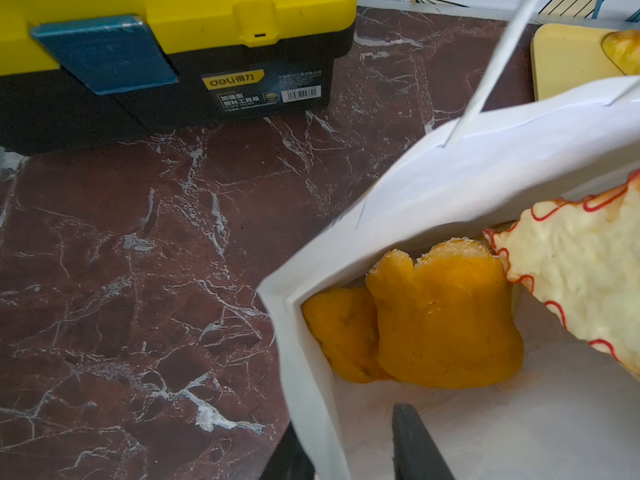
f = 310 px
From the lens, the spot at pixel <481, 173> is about 4.4 in away.
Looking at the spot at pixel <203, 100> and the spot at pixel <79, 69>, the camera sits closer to the spot at pixel <79, 69>.
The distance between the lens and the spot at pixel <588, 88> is 3.5 in.
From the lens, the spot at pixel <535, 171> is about 4.7 in away.
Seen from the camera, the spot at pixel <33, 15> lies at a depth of 8.3 in.
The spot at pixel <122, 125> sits 13.2 in from the camera.
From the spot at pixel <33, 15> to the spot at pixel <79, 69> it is 1.3 in.
